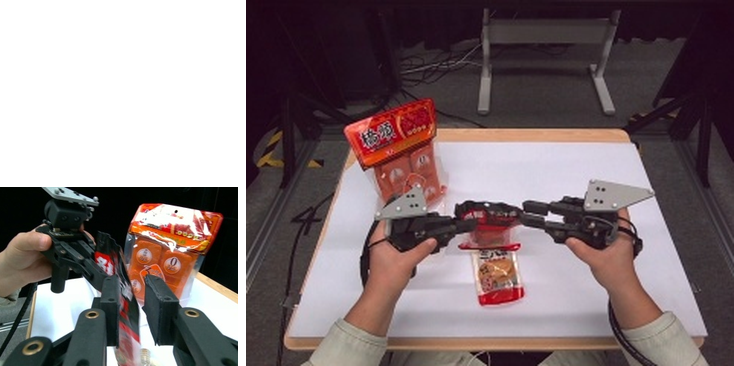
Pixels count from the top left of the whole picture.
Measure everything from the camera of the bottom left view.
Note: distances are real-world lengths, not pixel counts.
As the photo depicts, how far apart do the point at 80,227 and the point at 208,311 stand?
35.9cm

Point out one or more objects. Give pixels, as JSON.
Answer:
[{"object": "packet", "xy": [124, 310]}]

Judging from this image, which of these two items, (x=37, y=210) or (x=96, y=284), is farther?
(x=37, y=210)

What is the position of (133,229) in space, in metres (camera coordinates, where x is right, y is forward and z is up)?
(0.035, 0.390, 0.112)

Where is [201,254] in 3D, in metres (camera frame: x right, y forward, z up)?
(0.177, 0.348, 0.047)

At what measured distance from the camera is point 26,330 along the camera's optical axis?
1.23 metres

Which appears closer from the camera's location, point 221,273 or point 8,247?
point 8,247

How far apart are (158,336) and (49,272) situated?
252 mm

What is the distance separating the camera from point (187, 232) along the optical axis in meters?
0.35

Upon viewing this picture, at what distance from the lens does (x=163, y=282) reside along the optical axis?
9.4 centimetres

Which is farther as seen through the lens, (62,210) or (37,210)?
(37,210)

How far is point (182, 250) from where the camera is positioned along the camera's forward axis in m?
0.35

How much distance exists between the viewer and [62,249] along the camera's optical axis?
8.00 inches

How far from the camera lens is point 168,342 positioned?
82 mm

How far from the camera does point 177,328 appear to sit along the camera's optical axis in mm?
73

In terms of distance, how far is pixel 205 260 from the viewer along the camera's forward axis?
1495 millimetres

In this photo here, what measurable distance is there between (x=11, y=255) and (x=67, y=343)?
0.22 meters

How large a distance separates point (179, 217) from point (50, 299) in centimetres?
38.8
